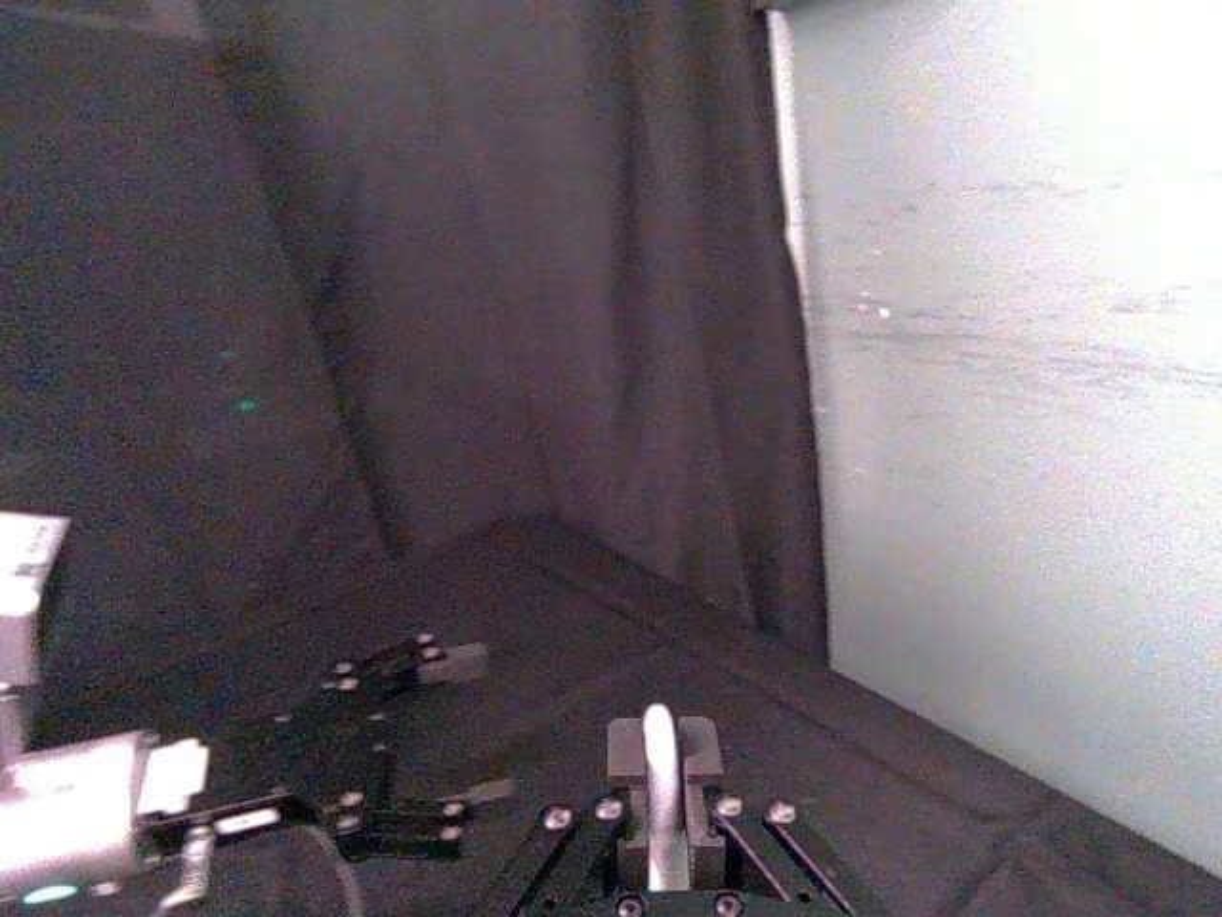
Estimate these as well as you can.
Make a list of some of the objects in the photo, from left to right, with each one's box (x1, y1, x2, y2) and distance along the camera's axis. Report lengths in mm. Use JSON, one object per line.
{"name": "black curtain", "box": [0, 11, 386, 709], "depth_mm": 649}
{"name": "black curtain", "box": [204, 0, 827, 661], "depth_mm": 757}

